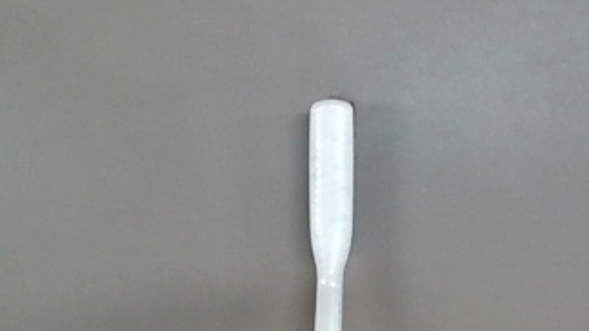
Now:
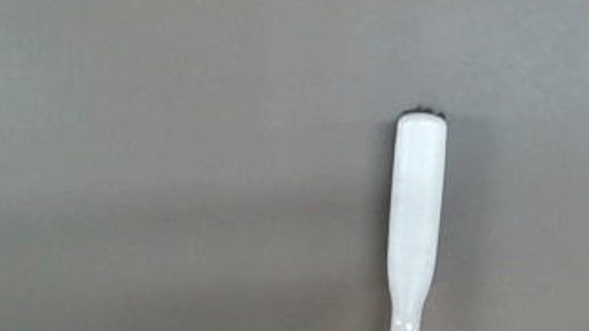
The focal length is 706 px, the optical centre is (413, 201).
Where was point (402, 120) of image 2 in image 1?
[314, 106]
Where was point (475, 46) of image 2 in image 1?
[376, 42]
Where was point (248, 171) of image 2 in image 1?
[182, 164]
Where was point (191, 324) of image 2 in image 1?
[138, 306]
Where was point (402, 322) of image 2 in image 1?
[326, 282]
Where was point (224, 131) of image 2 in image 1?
[159, 129]
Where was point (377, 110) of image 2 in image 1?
[293, 102]
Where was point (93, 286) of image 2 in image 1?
[45, 278]
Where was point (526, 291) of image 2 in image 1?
[437, 254]
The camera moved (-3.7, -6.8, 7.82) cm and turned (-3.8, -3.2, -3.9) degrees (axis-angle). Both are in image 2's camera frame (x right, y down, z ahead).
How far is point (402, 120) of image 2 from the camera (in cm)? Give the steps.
Match in image 1: (314, 106)
Lens distortion: small
With the camera's turn undone = (314, 106) rotated by (3.8, 3.2, 3.9) degrees = (361, 53)
Parallax in y = 53 − 120 = -67 px
Pixels from centre = 53 − 201 = -148 px
Depth = (focal length × move down − pixels from centre × move ahead) ÷ parallax = (706 × (-6.8) − (-148) × 7.82) ÷ (-67) = (-4800.8 − (-1157.36)) ÷ (-67) = -3643.44 ÷ (-67) = 54.4 cm
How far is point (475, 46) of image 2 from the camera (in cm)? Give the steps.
Match in image 1: (376, 42)
Lens distortion: small
With the camera's turn undone = (376, 42) rotated by (3.8, 3.2, 3.9) degrees = (428, -9)
Parallax in y = -9 − 46 = -55 px
Pixels from centre = -9 − 201 = -210 px
Depth = (focal length × move down − pixels from centre × move ahead) ÷ parallax = (706 × (-6.8) − (-210) × 7.82) ÷ (-55) = (-4800.8 − (-1642.2)) ÷ (-55) = -3158.6 ÷ (-55) = 57.4 cm
